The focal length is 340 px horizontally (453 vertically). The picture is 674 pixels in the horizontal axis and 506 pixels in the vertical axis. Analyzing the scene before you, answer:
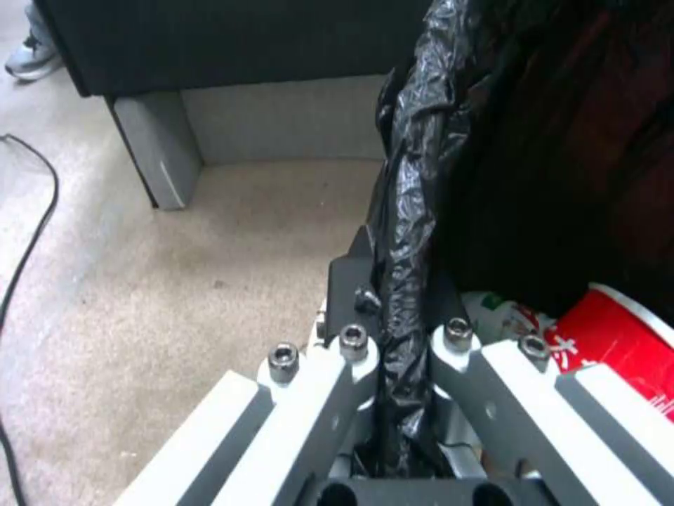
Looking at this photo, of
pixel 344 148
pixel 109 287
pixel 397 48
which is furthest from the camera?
pixel 344 148

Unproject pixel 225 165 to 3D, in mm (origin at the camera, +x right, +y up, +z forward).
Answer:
(-233, 140, 722)

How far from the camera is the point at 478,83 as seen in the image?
0.12 meters

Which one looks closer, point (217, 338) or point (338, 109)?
point (217, 338)

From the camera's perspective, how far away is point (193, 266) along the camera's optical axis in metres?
0.57

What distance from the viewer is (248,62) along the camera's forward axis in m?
0.48

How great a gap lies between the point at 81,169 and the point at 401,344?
0.91 metres

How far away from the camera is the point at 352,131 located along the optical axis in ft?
2.15

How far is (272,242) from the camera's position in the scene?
1.923ft

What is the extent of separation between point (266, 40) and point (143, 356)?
1.222 feet

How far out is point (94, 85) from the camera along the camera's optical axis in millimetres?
513

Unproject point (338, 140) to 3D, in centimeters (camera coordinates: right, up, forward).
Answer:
(0.4, 16.5, 67.0)

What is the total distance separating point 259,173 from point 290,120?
10.6cm

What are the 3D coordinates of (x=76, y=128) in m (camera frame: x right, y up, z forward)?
(-0.678, 0.244, 0.888)

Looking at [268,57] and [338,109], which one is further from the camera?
[338,109]

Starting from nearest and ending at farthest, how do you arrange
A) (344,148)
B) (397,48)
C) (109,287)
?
(397,48) < (109,287) < (344,148)

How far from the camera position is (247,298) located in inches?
20.58

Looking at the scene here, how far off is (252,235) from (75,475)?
339mm

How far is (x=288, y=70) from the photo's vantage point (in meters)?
0.49

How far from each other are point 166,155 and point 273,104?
0.20m

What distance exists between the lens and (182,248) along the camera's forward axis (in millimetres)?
599

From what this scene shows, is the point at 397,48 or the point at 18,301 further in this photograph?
the point at 18,301

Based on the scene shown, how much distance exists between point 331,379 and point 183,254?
57.2cm
